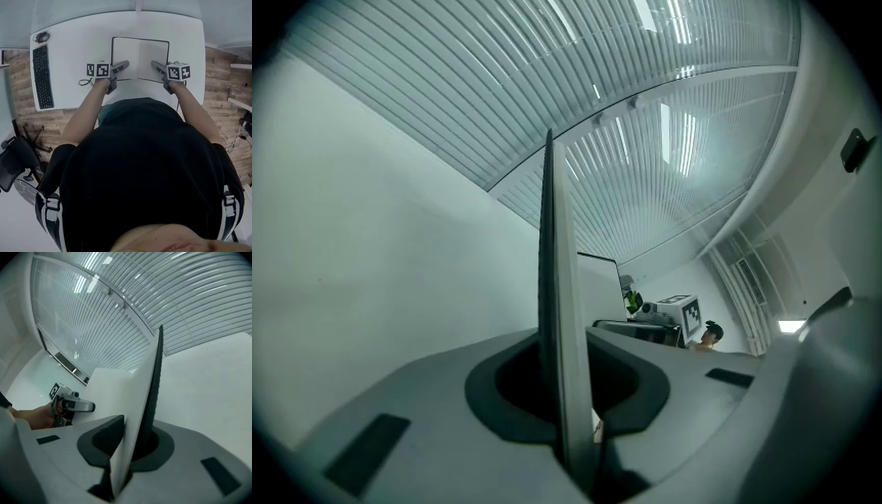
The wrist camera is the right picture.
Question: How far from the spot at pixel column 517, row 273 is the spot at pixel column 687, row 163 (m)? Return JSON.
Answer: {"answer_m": 0.797}

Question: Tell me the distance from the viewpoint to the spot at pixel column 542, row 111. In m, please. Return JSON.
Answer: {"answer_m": 0.265}

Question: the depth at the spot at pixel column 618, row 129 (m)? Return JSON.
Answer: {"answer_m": 0.348}

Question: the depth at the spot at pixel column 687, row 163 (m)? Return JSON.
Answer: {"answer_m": 0.524}

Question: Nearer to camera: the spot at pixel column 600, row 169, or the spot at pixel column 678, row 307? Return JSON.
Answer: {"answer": "spot at pixel column 678, row 307"}

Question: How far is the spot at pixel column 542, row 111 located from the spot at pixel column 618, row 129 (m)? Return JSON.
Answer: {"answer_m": 0.211}

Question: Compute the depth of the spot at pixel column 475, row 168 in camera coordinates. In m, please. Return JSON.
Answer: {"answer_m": 0.315}

